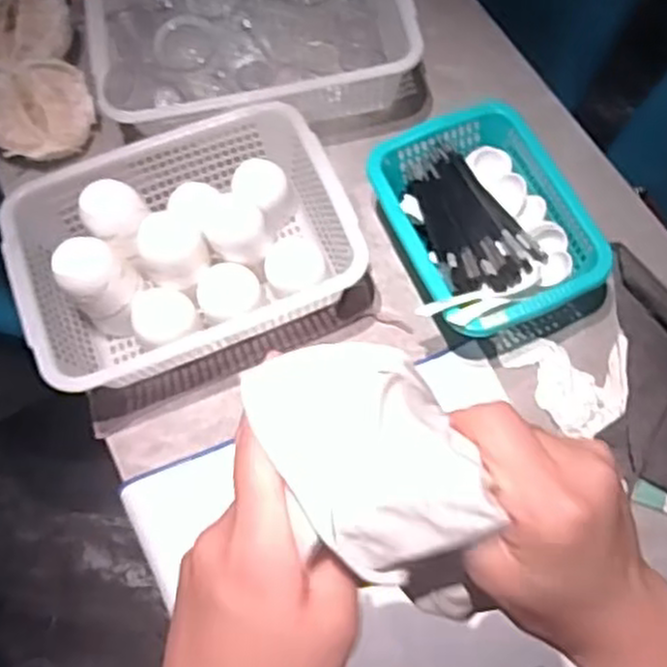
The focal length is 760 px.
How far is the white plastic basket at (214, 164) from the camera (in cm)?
87.6
